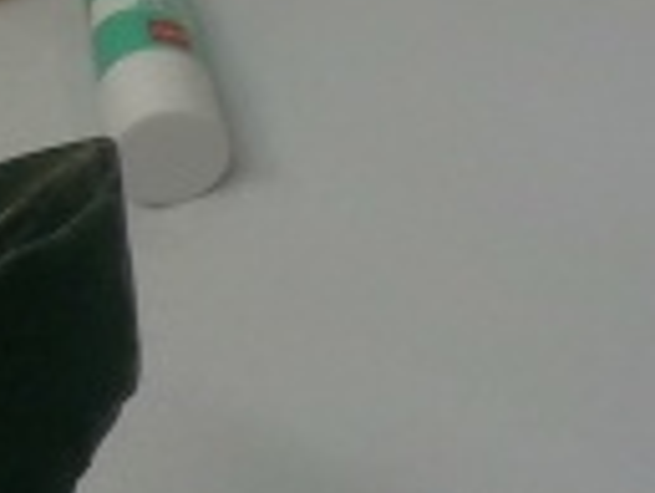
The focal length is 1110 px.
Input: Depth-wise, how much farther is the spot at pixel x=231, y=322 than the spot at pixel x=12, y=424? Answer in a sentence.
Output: Relative to the spot at pixel x=12, y=424, the spot at pixel x=231, y=322 is further back by 6.1 inches.
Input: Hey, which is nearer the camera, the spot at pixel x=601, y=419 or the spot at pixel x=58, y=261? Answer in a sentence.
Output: When the spot at pixel x=601, y=419 and the spot at pixel x=58, y=261 are compared by distance to the camera, the closer is the spot at pixel x=58, y=261.
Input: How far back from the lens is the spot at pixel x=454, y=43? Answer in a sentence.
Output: The z-distance from the camera to the spot at pixel x=454, y=43 is 11.3 inches.
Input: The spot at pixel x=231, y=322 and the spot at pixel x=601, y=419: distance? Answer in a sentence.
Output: The spot at pixel x=231, y=322 and the spot at pixel x=601, y=419 are 3.0 inches apart.
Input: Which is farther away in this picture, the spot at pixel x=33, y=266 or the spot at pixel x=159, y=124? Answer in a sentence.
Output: Of the spot at pixel x=33, y=266 and the spot at pixel x=159, y=124, the more remote from the camera is the spot at pixel x=159, y=124.
